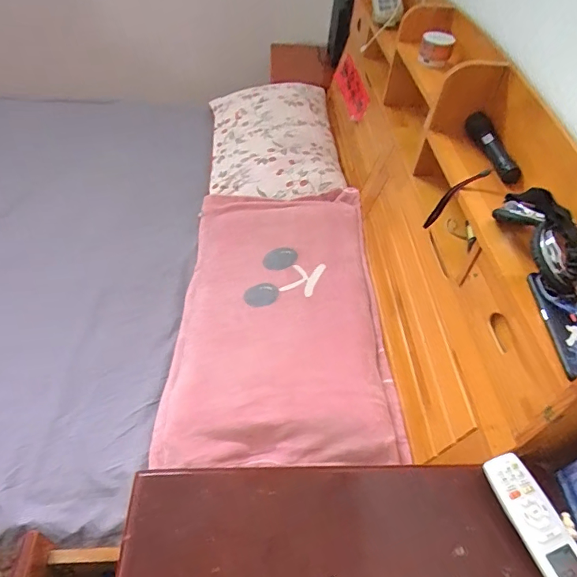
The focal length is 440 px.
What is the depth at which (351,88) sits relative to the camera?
1.553 meters

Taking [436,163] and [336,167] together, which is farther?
[336,167]

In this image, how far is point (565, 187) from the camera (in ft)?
2.060

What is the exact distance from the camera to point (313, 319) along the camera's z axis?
95.7 centimetres

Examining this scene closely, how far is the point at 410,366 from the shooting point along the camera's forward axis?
86.2 centimetres

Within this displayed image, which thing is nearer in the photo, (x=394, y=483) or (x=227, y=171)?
(x=394, y=483)

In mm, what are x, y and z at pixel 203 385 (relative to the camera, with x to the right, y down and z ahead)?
(-163, 186, 844)

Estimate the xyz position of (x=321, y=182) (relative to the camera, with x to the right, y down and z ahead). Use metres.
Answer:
(0.097, -0.310, 1.282)

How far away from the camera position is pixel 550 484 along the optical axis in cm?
55.9

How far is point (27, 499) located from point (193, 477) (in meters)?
0.452

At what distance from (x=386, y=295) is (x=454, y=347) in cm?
28.6

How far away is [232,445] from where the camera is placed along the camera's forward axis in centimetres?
77.6

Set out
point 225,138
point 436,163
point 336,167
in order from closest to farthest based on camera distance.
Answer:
point 436,163, point 336,167, point 225,138

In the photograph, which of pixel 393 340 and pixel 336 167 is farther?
pixel 336 167

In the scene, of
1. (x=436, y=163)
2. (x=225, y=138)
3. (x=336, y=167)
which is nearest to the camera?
(x=436, y=163)

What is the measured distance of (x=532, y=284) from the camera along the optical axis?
0.577 meters

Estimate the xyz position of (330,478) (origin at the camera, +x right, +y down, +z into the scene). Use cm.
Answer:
(5.1, 22.9, 53.3)

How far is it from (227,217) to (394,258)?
1.645ft

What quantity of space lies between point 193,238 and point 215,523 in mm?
935

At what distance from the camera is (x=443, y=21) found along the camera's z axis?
1.031 metres

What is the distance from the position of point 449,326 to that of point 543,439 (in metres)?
0.249

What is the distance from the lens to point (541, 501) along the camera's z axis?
50.5 centimetres

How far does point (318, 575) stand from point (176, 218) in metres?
1.098
